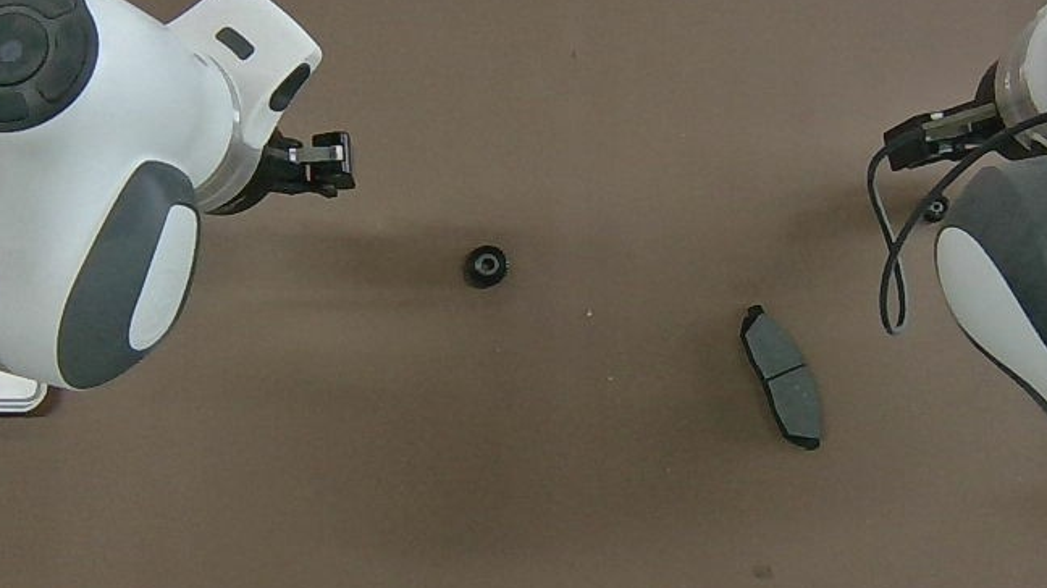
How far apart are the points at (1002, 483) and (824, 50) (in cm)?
37.0
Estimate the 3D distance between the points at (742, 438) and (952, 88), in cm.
33.3
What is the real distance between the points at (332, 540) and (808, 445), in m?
0.376
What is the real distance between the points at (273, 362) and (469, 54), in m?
0.291
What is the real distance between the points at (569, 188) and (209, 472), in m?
0.357
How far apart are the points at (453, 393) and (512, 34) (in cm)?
29.4
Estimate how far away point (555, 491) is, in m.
0.858
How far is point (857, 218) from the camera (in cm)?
88.5
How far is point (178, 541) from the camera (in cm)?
84.9
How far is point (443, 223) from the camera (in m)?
0.886
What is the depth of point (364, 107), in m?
0.894
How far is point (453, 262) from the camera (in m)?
0.883
